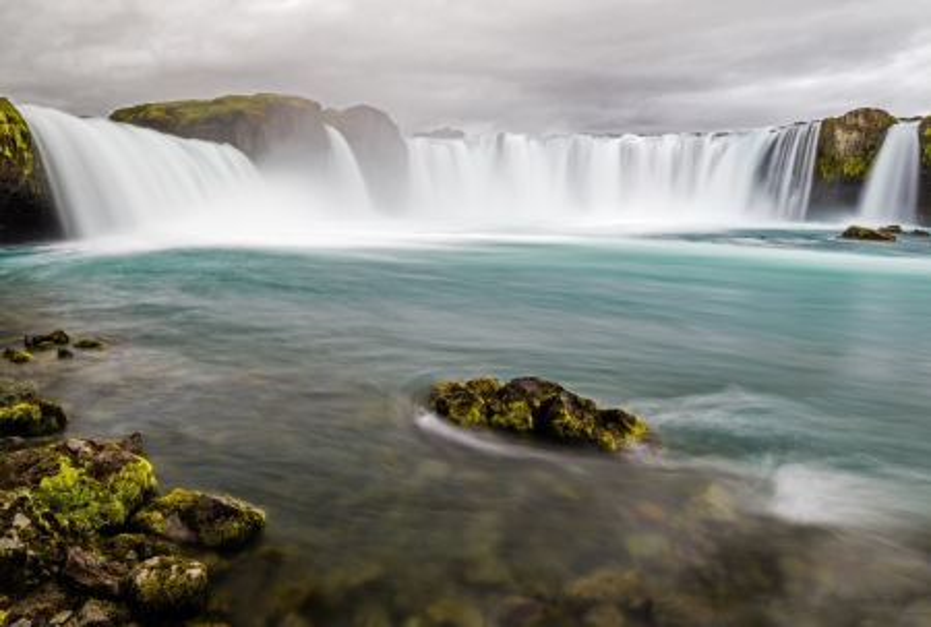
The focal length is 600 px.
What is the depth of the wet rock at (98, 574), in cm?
341.4
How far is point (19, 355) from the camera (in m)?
8.12
